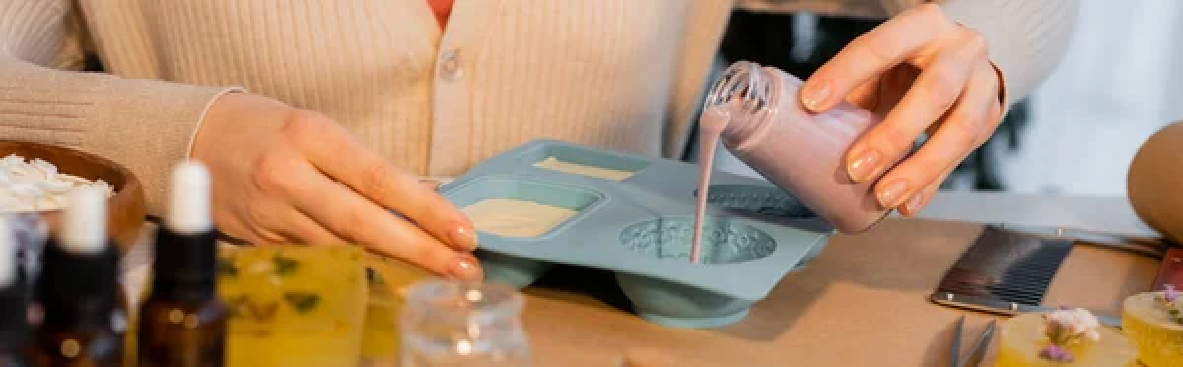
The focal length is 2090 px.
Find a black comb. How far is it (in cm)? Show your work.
Location: (1006, 273)
Edges: (929, 296), (1063, 261)
Size in pixels = √((1063 − 929)² + (296 − 261)²) = 138 px
Real size ≈ 8.0 cm
Distance from the camera = focal length × real size ÷ size in pixels = 2090 × 8.0 ÷ 138 = 121.2 cm
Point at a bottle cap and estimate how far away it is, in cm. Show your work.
Location: (186, 239)
Edges: (182, 298), (192, 162)
Size in pixels = √((192 − 182)² + (298 − 162)²) = 136 px
Real size ≈ 5.3 cm
Distance from the camera = focal length × real size ÷ size in pixels = 2090 × 5.3 ÷ 136 = 81.4 cm
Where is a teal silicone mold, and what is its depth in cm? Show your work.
Location: (649, 231)
Edges: (444, 192), (811, 259)
Size in pixels = √((811 − 444)² + (259 − 192)²) = 373 px
Real size ≈ 20.1 cm
Distance from the camera = focal length × real size ÷ size in pixels = 2090 × 20.1 ÷ 373 = 112.6 cm
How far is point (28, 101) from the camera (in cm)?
116.9
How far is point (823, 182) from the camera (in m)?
1.101
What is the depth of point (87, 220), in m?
0.791
